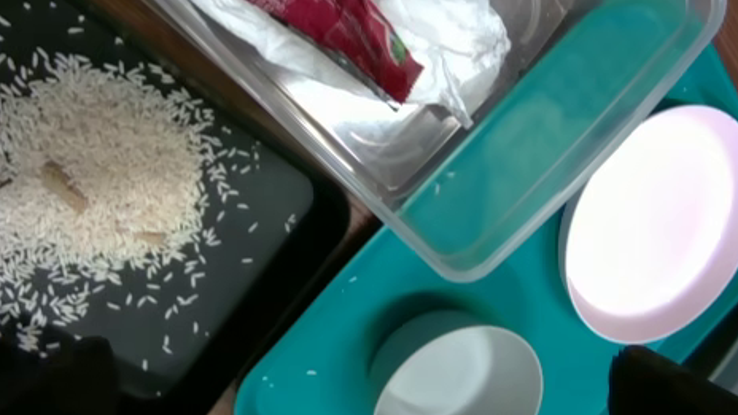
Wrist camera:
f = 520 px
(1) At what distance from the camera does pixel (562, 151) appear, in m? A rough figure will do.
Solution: Approximately 0.25 metres.
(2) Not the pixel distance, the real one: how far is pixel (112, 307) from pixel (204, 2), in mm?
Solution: Approximately 174 millimetres.
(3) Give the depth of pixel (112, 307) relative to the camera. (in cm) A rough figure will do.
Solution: Approximately 29 centimetres.
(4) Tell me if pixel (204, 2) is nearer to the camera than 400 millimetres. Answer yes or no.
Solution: Yes.
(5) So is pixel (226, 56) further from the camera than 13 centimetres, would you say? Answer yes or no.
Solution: Yes.
